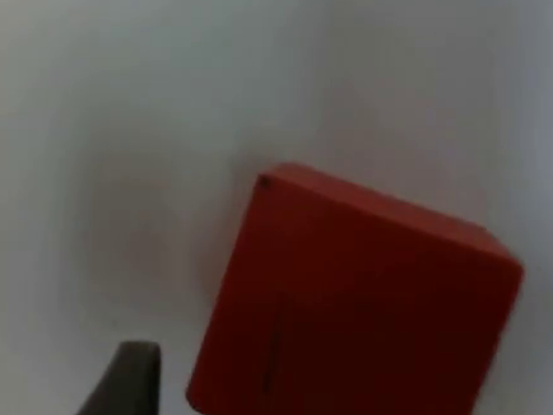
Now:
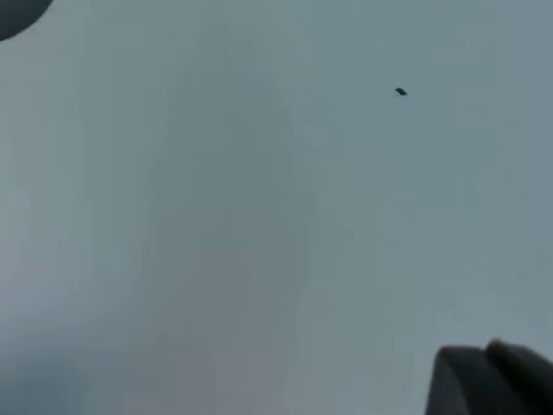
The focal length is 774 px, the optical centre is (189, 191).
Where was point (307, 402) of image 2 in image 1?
out of view
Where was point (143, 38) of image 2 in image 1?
out of view
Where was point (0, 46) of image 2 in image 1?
out of view
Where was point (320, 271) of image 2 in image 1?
out of view
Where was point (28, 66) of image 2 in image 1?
out of view
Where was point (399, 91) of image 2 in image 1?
out of view
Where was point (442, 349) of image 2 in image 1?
on the gripper
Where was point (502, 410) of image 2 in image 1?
on the gripper
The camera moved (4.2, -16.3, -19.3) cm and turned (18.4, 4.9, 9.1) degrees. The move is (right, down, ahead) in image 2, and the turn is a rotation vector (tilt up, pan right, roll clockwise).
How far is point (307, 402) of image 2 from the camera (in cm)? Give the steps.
Match in image 1: out of view, so can't triangulate
Depth ≈ 39.3 cm
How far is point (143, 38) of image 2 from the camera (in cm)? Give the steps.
Match in image 1: out of view, so can't triangulate
Depth ≈ 45.4 cm
